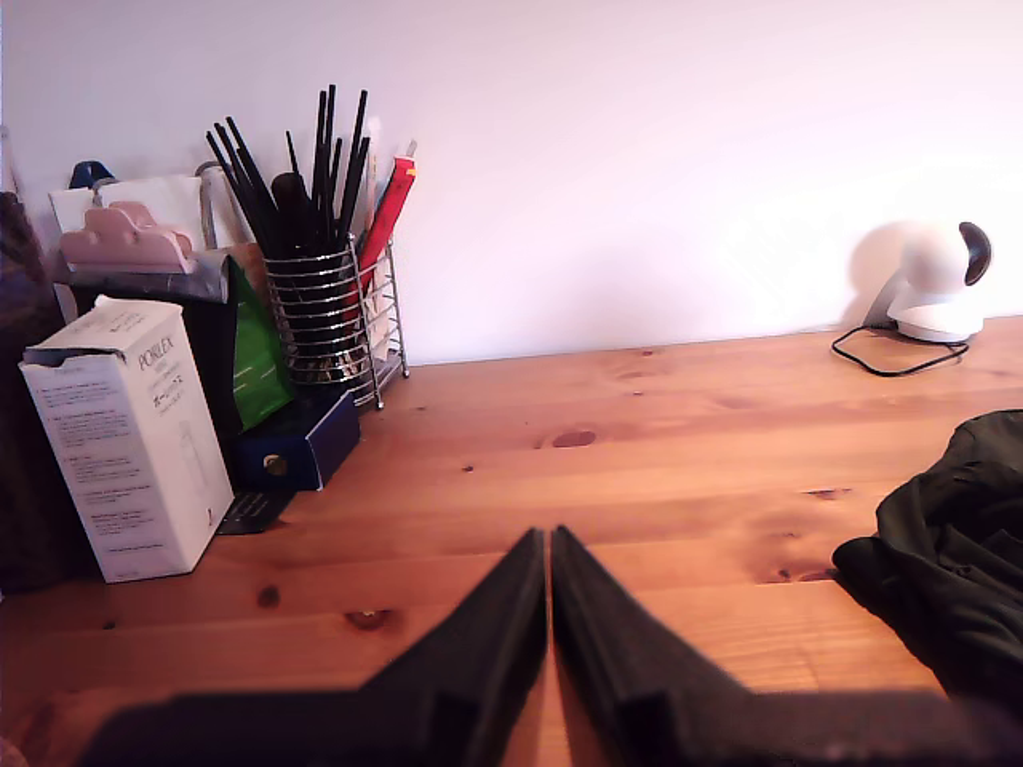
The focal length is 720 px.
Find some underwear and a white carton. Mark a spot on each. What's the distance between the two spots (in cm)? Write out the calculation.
Underwear: at (943, 545), depth: about 39.5 cm
White carton: at (133, 433), depth: about 40.3 cm
Offset across the image: about 44.9 cm
Depth offset = 40.3 - 39.5 = 0.8 cm
Straight-line distance = sqrt(offset across the image^2 + depth offset^2) = sqrt(44.9^2 + 0.8^2) = 44.9 cm
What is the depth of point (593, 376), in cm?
75.2
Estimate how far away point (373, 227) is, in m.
0.635
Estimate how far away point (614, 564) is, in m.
0.443
